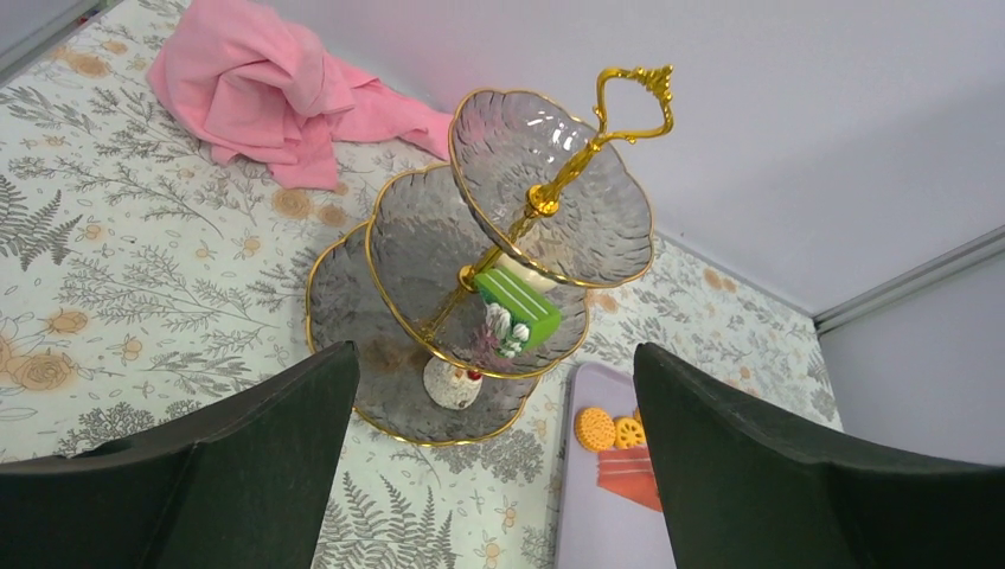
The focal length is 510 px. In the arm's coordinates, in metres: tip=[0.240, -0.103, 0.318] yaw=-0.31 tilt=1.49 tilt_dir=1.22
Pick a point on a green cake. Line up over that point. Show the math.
Green cake: at (522, 314)
Going straight down, the gripper lands at: (306, 525)
Error right in the image ≈ 0.100 m
Error up in the image ≈ 0.128 m
Image right, in the arm's axes = (cos(yaw), sin(yaw)) = (cos(-0.31), sin(-0.31)) = (0.952, -0.305)
Image up, in the arm's axes = (-sin(yaw), cos(yaw)) = (0.305, 0.952)
Move = error right × image right + error up × image up = 0.100 × (0.952, -0.305) + 0.128 × (0.305, 0.952) = (0.134, 0.091) m
Goal = tip + move = (0.240, -0.103) + (0.134, 0.091) = (0.374, -0.012) m
Distance to move = √(0.134² + 0.091²) = 0.162 m
Lined up before the move (within 0.02 m)? 0.162 ≥ 0.02, so no
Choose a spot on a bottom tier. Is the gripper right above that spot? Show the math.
Bottom tier: at (350, 314)
Going straight down, the gripper lands at: (306, 525)
Error right in the image ≈ 0.000 m
Error up in the image ≈ 0.183 m
Image right, in the arm's axes = (cos(yaw), sin(yaw)) = (cos(-0.31), sin(-0.31)) = (0.952, -0.305)
Image up, in the arm's axes = (-sin(yaw), cos(yaw)) = (0.305, 0.952)
Move = error right × image right + error up × image up = 0.000 × (0.952, -0.305) + 0.183 × (0.305, 0.952) = (0.056, 0.174) m
Goal = tip + move = (0.240, -0.103) + (0.056, 0.174) = (0.296, 0.071) m
Distance to move = √(0.056² + 0.174²) = 0.183 m
Lined up (within 0.02 m)? 0.183 ≥ 0.02, so no
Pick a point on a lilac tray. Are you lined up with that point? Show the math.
Lilac tray: at (612, 532)
Going straight down, the gripper lands at: (306, 525)
Error right in the image ≈ 0.289 m
Error up in the image ≈ 0.017 m
Image right, in the arm's axes = (cos(yaw), sin(yaw)) = (cos(-0.31), sin(-0.31)) = (0.952, -0.305)
Image up, in the arm's axes = (-sin(yaw), cos(yaw)) = (0.305, 0.952)
Move = error right × image right + error up × image up = 0.289 × (0.952, -0.305) + 0.017 × (0.305, 0.952) = (0.280, -0.072) m
Goal = tip + move = (0.240, -0.103) + (0.280, -0.072) = (0.520, -0.175) m
Distance to move = √(0.280² + (-0.072)²) = 0.289 m
Lined up (within 0.02 m)? 0.289 ≥ 0.02, so no
